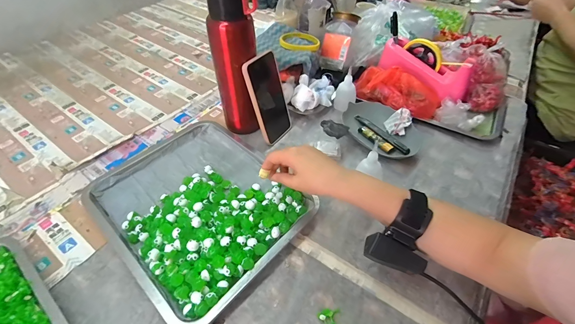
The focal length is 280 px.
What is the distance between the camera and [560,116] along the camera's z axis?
0.861m

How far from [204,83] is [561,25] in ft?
3.355

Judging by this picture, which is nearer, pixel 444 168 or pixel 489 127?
pixel 444 168

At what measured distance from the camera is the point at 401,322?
1.109ft

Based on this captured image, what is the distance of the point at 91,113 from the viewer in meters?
0.604

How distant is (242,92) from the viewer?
0.494 metres

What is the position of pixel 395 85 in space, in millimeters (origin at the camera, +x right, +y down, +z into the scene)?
(226, -161, 583)

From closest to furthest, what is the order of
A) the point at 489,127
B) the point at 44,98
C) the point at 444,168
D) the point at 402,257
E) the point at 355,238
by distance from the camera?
the point at 402,257 → the point at 355,238 → the point at 444,168 → the point at 489,127 → the point at 44,98

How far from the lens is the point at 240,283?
0.349m

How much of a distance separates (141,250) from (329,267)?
259mm

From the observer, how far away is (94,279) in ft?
1.208

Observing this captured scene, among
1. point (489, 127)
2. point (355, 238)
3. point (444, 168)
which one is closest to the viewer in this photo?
point (355, 238)

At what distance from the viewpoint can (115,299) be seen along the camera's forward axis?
34.8 cm

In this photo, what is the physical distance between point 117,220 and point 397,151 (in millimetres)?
487

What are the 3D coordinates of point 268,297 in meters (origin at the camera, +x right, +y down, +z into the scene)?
(-0.024, 0.174, 0.356)

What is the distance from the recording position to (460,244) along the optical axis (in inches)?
12.85

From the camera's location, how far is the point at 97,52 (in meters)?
0.776

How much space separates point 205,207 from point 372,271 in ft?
0.837

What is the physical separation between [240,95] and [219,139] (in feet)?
0.337

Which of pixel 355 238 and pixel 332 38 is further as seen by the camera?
pixel 332 38

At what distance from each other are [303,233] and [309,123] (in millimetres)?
256

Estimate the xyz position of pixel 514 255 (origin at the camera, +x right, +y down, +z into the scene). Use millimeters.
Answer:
(245, 101, 300)
